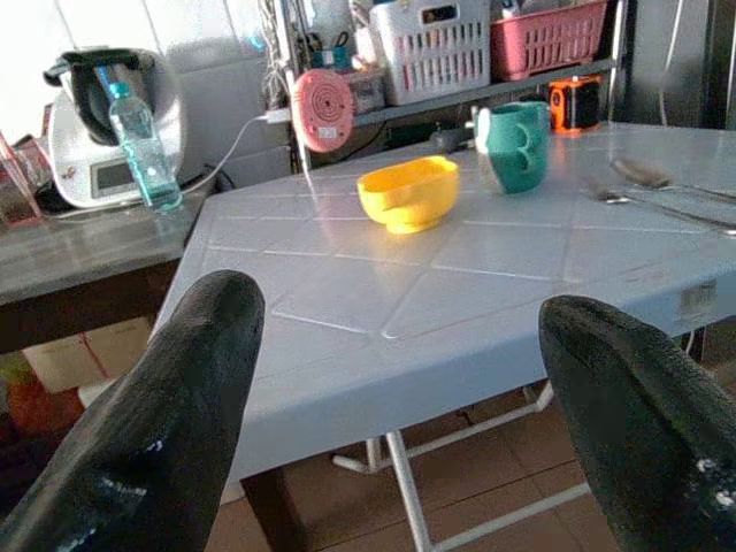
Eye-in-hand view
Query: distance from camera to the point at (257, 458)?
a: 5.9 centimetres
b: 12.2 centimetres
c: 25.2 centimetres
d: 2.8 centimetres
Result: c
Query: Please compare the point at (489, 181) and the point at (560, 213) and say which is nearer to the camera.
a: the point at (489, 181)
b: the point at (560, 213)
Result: b
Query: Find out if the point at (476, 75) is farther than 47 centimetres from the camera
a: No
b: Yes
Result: b
